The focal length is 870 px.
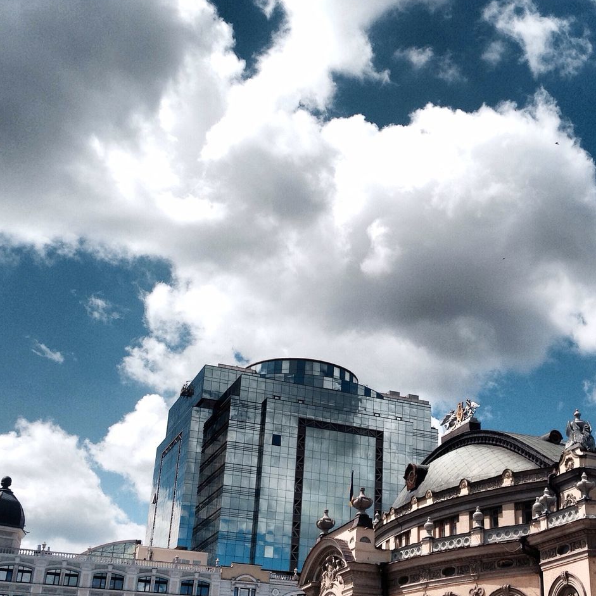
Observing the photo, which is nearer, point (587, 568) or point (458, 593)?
point (587, 568)

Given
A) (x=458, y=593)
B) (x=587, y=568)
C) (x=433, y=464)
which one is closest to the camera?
(x=587, y=568)

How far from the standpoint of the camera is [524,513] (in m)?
46.1

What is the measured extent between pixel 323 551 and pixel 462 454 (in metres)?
10.8

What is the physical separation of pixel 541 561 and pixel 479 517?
19.7ft

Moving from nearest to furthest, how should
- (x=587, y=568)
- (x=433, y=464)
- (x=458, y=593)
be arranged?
(x=587, y=568) < (x=458, y=593) < (x=433, y=464)

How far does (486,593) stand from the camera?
138 ft

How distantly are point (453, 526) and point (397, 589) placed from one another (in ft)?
16.2

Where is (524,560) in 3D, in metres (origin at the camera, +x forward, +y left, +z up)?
(40.90, -10.86, -12.60)

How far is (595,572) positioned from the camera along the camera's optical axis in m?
36.5

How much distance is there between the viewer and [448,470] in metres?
53.8

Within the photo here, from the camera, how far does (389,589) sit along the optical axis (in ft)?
156

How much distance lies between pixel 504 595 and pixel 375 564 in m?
9.20

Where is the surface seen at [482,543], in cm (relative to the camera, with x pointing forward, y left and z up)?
(4286, -926, -1229)

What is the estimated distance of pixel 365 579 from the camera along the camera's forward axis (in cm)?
4797

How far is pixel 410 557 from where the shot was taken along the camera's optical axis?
46.7 m

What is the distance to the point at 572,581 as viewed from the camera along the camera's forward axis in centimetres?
3743

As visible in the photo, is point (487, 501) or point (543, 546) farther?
point (487, 501)

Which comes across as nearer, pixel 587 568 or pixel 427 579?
pixel 587 568

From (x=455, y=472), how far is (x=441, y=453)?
6533 mm

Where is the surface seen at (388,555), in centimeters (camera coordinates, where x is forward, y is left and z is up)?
(4875, -515, -1463)

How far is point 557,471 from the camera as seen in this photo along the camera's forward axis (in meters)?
45.9

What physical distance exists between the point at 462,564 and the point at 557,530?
6.87 m
